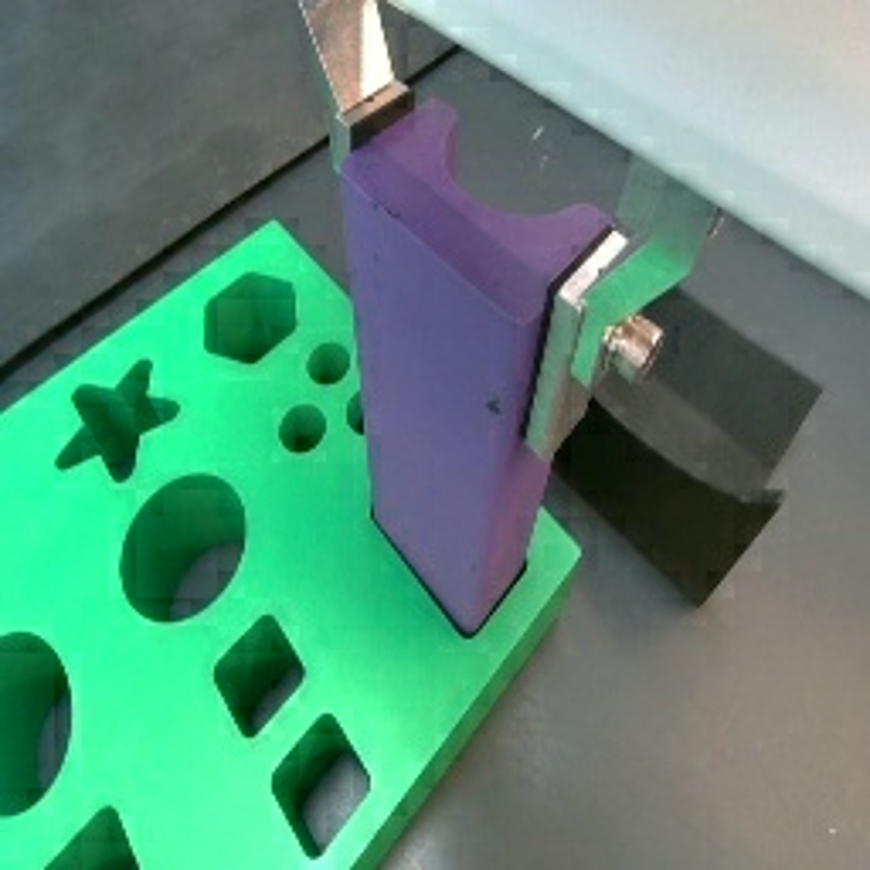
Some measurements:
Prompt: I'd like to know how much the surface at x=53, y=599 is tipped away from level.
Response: about 0 deg

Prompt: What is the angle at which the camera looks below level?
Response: about 55 deg

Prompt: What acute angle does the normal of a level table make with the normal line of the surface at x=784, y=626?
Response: about 0 deg

